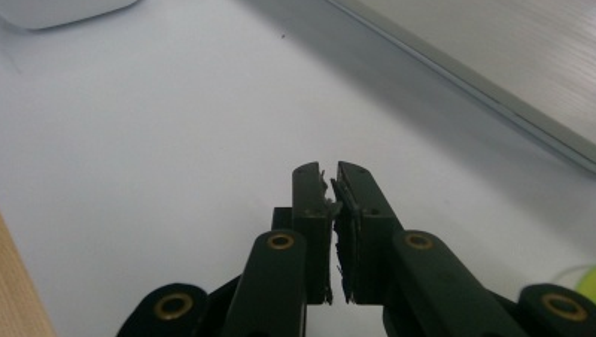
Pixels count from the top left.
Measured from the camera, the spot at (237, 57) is 21.6 cm away.
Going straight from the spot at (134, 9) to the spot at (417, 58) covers 20.9 cm.
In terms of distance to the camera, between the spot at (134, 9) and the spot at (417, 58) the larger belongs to the spot at (134, 9).
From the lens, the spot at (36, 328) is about 14.7 cm away.
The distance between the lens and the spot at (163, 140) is 18.8 cm.
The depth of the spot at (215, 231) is 16.2 cm.
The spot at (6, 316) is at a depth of 15.4 cm.
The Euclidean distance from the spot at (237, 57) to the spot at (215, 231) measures 11.8 cm.
